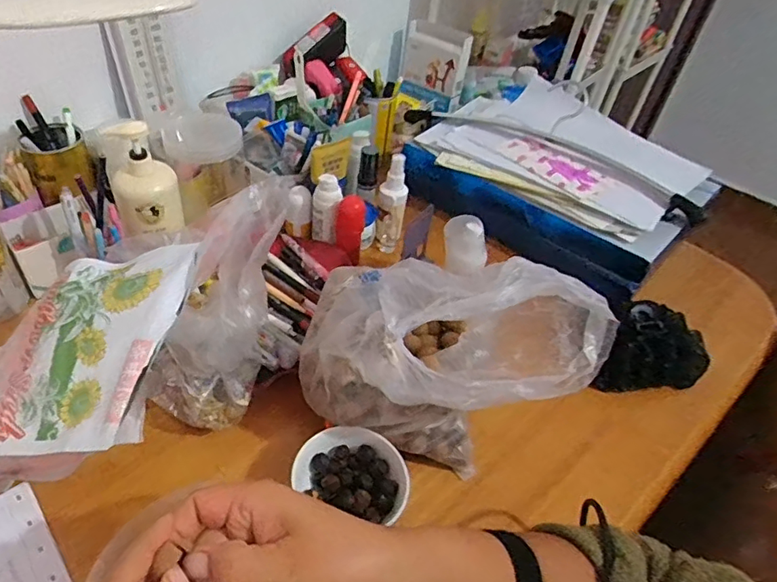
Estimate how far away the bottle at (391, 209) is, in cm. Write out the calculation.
Opposite edges: (394, 153), (391, 252)
Real span ≈ 13.4 cm
Span in pixels = √((394 - 391)² + (252 - 153)²) = 99 px
Focal length ≈ 530 px
Depth = focal length × real span / span in pixels = 530 × 13.4 / 99 = 71.7 cm
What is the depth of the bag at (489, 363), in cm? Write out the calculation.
Opposite edges: (299, 358), (608, 358)
Real span ≈ 28.0 cm
Span in pixels = 608 - 299 = 309 px
Depth = focal length × real span / span in pixels = 530 × 28.0 / 309 = 48.0 cm
